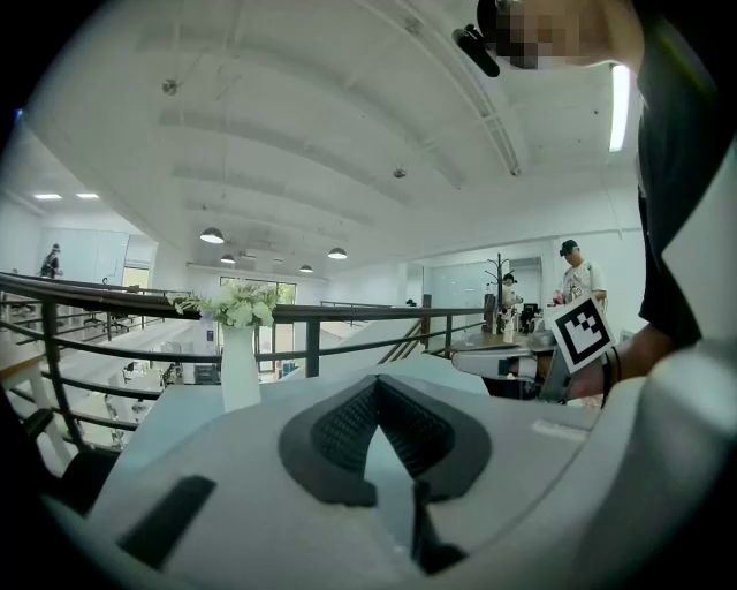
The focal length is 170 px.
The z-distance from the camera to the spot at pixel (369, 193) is 3.99 m.
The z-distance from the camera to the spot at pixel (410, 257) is 4.32 m.
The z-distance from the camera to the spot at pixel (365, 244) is 5.77 m.
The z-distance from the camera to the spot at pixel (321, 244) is 6.21 m.
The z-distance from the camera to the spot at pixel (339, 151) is 2.71 m.
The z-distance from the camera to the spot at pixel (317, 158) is 2.74 m.
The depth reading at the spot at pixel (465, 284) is 4.86 m.
